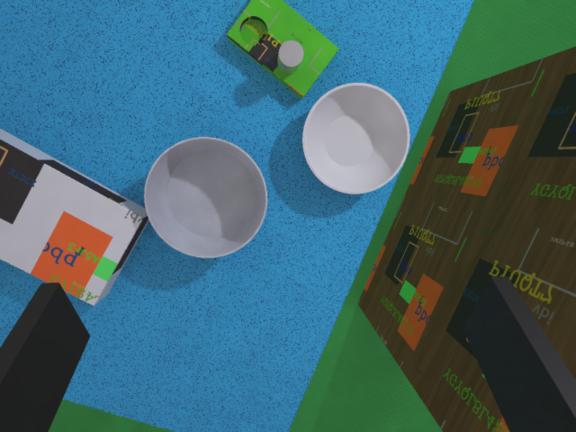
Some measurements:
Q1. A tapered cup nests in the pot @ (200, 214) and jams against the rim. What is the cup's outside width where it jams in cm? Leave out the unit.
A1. 11.0

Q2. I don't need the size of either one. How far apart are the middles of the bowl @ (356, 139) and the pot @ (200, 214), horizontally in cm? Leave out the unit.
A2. 15.5

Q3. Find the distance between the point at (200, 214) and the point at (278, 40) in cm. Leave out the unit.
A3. 19.0

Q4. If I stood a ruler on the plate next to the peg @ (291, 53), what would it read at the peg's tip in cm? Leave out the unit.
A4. 2.7

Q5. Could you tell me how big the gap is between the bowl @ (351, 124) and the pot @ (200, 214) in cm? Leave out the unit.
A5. 4.6

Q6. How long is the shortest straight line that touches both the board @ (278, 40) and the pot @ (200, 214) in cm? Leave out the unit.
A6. 8.1

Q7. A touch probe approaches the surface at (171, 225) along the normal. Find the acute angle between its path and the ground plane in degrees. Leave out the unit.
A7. 16

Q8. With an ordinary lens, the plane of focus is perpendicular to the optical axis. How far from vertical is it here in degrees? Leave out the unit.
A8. 80

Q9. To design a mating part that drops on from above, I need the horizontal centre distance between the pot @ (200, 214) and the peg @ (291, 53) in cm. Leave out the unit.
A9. 15.3

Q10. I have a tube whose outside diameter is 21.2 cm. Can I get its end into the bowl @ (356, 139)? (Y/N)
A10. N

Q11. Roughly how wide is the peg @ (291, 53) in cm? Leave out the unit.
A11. 2.3

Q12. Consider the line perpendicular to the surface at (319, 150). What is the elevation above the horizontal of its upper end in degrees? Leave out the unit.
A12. 55

